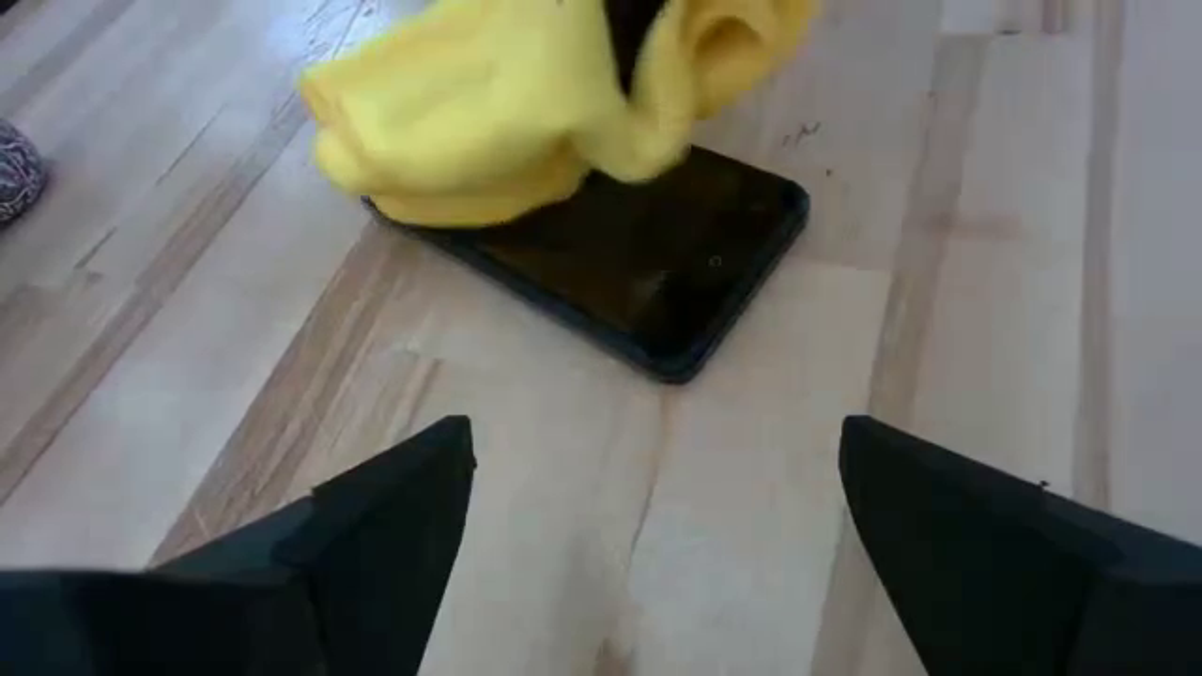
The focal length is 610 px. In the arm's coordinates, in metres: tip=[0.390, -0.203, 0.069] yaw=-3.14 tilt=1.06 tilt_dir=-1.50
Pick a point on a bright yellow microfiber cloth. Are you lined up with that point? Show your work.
Bright yellow microfiber cloth: at (474, 109)
Spot straight below the gripper: (677, 582)
Error right in the picture ≈ -0.044 m
Error up in the picture ≈ 0.097 m
Picture right, in the arm's axes = (cos(yaw), sin(yaw)) = (cos(-3.14), sin(-3.14)) = (-1.000, -0.002)
Picture up, in the arm's axes = (-sin(yaw), cos(yaw)) = (0.002, -1.000)
Move = error right * picture right + error up * picture up = -0.044 * (-1.000, -0.002) + 0.097 * (0.002, -1.000) = (0.044, -0.097) m
New position = tip + move = (0.390, -0.203) + (0.044, -0.097) = (0.434, -0.300) m
Distance to move = sqrt(0.044^2 + (-0.097)^2) = 0.107 m
Lined up (within 0.02 m)? 0.107 >= 0.02, so no
